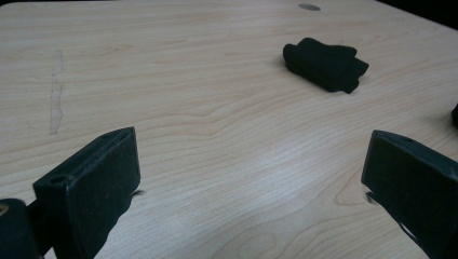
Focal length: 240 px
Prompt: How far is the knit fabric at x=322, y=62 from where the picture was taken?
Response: 26.3 cm

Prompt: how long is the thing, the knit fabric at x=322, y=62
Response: 9.6 cm

